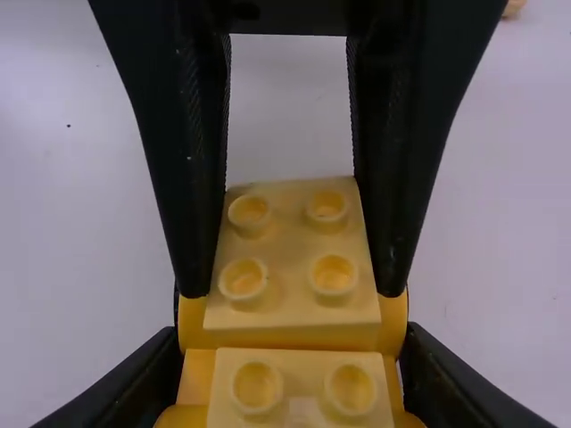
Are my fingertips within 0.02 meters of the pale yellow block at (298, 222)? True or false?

false

